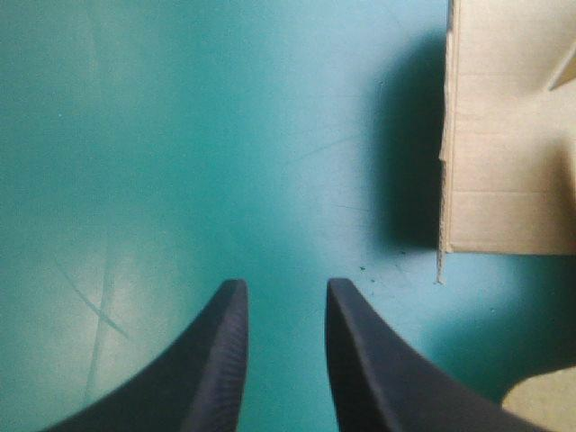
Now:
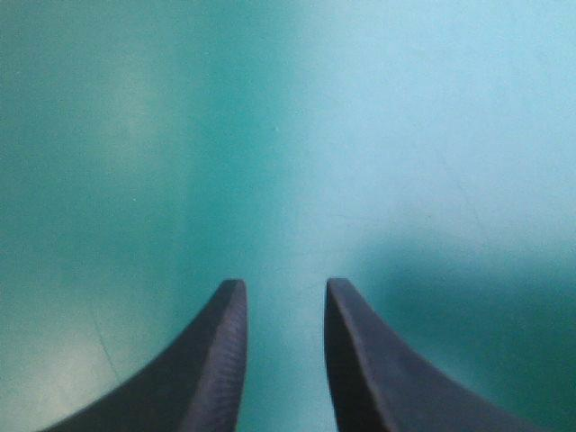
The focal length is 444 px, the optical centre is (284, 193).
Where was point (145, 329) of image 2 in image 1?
[98, 244]
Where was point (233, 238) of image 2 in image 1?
[172, 138]
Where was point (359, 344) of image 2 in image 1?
on the gripper
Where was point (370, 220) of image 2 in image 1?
[316, 95]
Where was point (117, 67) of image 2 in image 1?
out of view
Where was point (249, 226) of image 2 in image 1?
[187, 123]
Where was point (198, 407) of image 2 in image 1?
on the gripper
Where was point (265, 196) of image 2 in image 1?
[199, 88]
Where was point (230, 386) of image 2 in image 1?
on the gripper
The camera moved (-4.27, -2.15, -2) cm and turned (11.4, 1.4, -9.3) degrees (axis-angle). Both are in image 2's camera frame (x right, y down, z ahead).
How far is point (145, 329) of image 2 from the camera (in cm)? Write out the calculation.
In image 1: (98, 244)
Lens distortion: small
With the camera's turn undone = (98, 244) rotated by (-11.4, -1.4, 9.3) degrees = (64, 304)
Disparity in x = 64 - 145 = -81 px
Pixels from centre = 64 - 284 = -220 px
Depth = (focal length * move right - pixels from centre * move ahead) / disparity = (444 * (-4.27) - (-220) * (-2)) / (-81) = (-1895.88 - 440) / (-81) = -2335.88 / (-81) = 28.8 cm
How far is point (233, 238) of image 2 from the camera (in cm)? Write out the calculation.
In image 1: (172, 138)
Lens distortion: small
With the camera's turn undone = (172, 138) rotated by (-11.4, -1.4, 9.3) degrees = (165, 208)
Disparity in x = 165 - 233 = -68 px
Pixels from centre = 165 - 284 = -119 px
Depth = (focal length * move right - pixels from centre * move ahead) / disparity = (444 * (-4.27) - (-119) * (-2)) / (-68) = (-1895.88 - 238) / (-68) = -2133.88 / (-68) = 31.4 cm
